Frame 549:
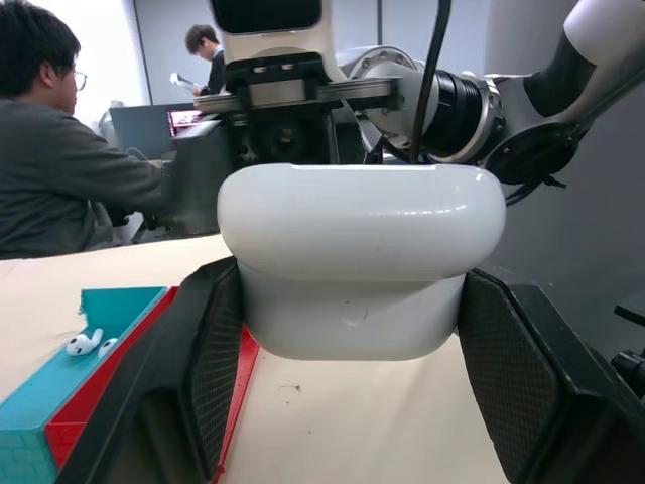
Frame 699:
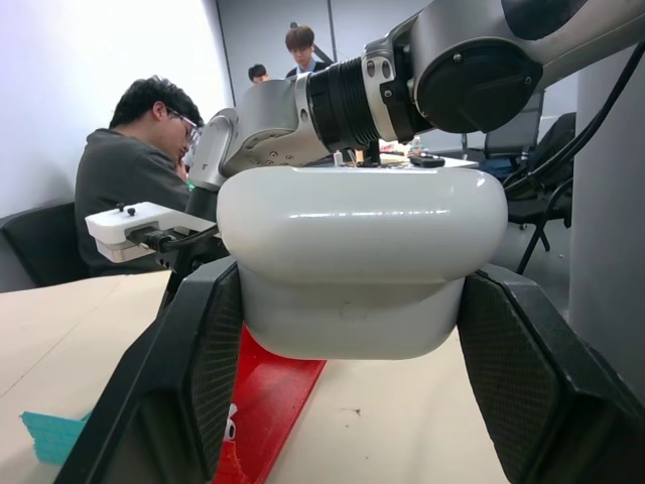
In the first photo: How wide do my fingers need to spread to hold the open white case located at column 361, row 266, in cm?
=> 4.7cm
